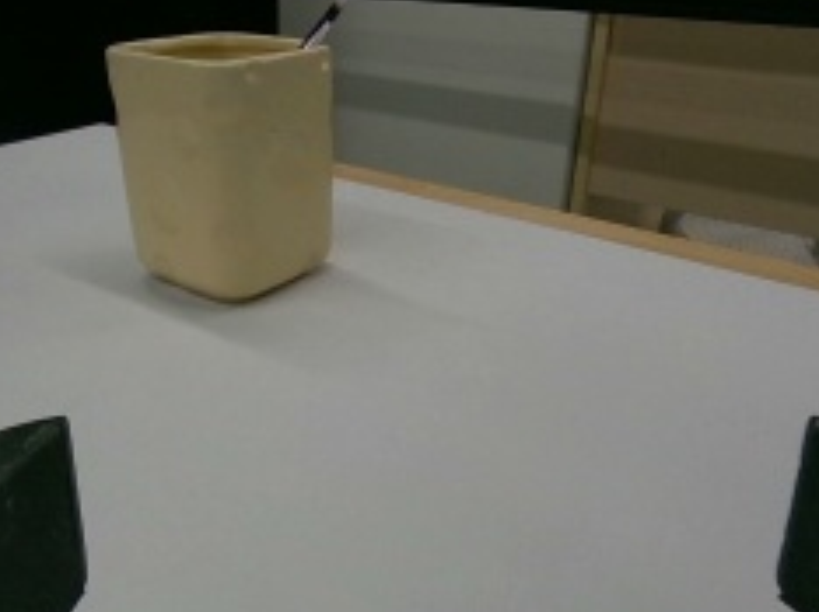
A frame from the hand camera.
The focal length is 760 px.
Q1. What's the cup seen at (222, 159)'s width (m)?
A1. 0.10 metres

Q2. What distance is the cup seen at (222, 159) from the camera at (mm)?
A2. 323 millimetres

